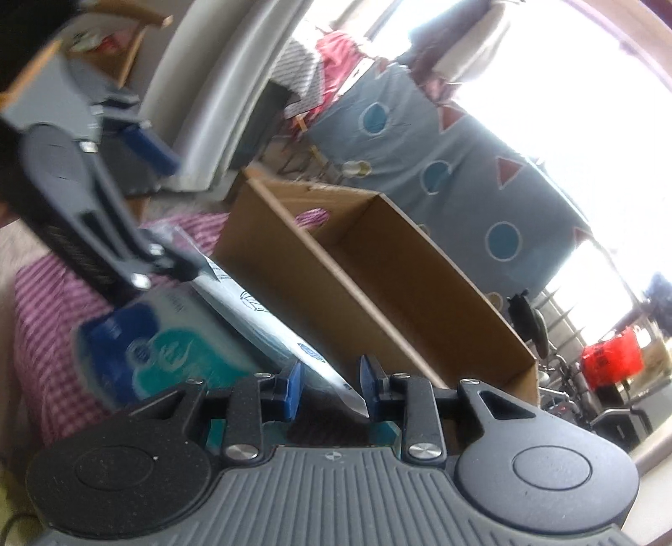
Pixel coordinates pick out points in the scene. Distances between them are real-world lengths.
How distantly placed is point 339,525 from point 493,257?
179.8 centimetres

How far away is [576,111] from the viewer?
4.160 feet

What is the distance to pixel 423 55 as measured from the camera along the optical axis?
107.7 cm

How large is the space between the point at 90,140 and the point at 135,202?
387mm

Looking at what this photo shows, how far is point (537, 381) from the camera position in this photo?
35.6 centimetres

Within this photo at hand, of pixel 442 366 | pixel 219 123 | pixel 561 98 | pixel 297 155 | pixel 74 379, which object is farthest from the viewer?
pixel 297 155

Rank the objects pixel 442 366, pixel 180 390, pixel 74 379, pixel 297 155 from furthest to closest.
pixel 297 155 > pixel 442 366 > pixel 74 379 > pixel 180 390

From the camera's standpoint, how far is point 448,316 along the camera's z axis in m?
0.460

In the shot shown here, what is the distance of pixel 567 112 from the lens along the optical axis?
51.39 inches

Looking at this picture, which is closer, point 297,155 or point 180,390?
point 180,390

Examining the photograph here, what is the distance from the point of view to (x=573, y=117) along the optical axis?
1.296 meters

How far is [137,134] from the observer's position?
16.1cm

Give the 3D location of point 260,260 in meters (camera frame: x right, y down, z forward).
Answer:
(-0.062, -0.022, 0.261)

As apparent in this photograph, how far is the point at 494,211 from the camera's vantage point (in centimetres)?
153.9

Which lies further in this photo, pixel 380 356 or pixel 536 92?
pixel 536 92

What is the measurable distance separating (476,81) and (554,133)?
28.89 inches

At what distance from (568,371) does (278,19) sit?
194.4 centimetres

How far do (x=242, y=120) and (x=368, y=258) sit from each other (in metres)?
0.982

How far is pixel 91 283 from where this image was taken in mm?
92

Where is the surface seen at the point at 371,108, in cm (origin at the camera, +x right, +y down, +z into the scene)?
(23.9, -113.0, 176.5)

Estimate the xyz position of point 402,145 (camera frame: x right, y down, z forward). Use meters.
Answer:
(0.410, -0.848, 1.727)

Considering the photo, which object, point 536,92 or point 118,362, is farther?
point 536,92

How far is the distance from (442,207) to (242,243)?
1631 millimetres
